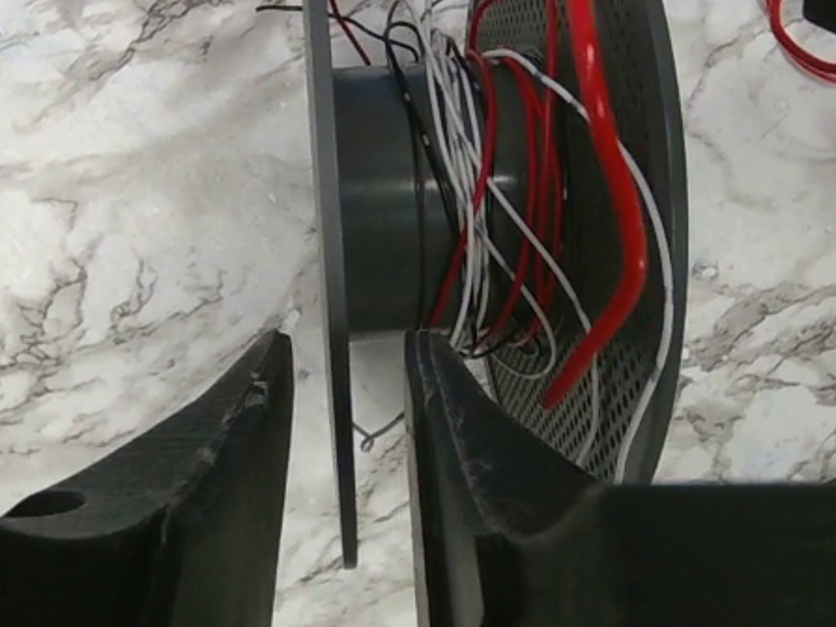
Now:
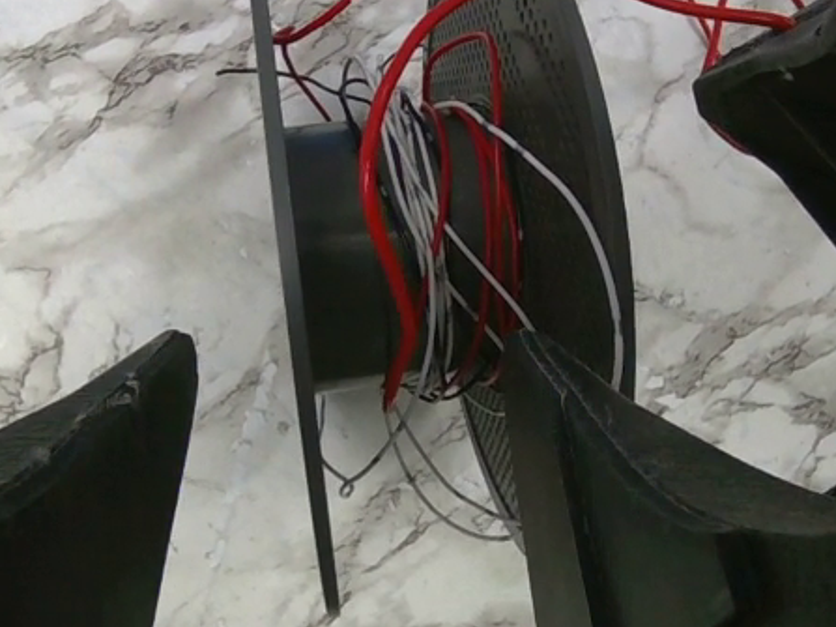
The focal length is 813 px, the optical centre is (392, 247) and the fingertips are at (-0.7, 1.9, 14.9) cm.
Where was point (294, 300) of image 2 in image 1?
[334, 251]
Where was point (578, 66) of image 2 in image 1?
[646, 16]
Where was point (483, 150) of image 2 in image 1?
[532, 103]
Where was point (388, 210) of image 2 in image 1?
[430, 161]
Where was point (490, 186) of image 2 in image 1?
[538, 141]
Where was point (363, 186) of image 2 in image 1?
[407, 135]
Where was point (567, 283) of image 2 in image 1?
[614, 247]
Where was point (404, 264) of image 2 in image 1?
[444, 219]
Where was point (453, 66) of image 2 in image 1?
[504, 15]
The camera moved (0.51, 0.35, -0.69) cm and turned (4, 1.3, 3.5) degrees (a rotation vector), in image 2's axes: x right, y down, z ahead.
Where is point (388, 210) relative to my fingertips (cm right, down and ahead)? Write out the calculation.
Match in image 1: (430, 161)
Lens distortion: small
Corrected for the turn = (430, 161) rotated by (-4, -1.3, -3.5) degrees = (408, 216)
Disparity in x = 408 − 388 = 20 px
Pixels from centre = 408 − 392 = 16 px
Depth = (focal length × move right − pixels from centre × move ahead) / disparity = (813 × 0.51 − 16 × (-0.69)) / 20 = (414.63 − (-11.04)) / 20 = 425.67 / 20 = 21.3 cm
Right of the camera = (x − centre x) × depth / focal length = (388 − 392) × 21.3 / 813 = -0.1 cm
Down from the camera = (y − centre y) × depth / focal length = (210 − 247) × 21.3 / 813 = -1.0 cm
From the fingertips = (right, down, depth) − fingertips = (-0.1, -1.0, 21.3) − (-0.7, 1.9, 14.9) = (0.6, -2.9, 6.4) cm
Between the fingers? no
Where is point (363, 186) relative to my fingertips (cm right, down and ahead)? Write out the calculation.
Match in image 1: (407, 135)
Lens distortion: small
Corrected for the turn = (407, 135) rotated by (-4, -1.3, -3.5) degrees = (383, 192)
Disparity in x = 383 − 363 = 20 px
Pixels from centre = 383 − 392 = -9 px
Depth = (focal length × move right − pixels from centre × move ahead) / disparity = (813 × 0.51 − (-9) × (-0.69)) / 20 = (414.63 − 6.21) / 20 = 408.42 / 20 = 20.4 cm
Right of the camera = (x − centre x) × depth / focal length = (363 − 392) × 20.4 / 813 = -0.7 cm
Down from the camera = (y − centre y) × depth / focal length = (186 − 247) × 20.4 / 813 = -1.5 cm
From the fingertips = (right, down, depth) − fingertips = (-0.7, -1.5, 20.4) − (-0.7, 1.9, 14.9) = (0.0, -3.4, 5.5) cm
Between the fingers? no
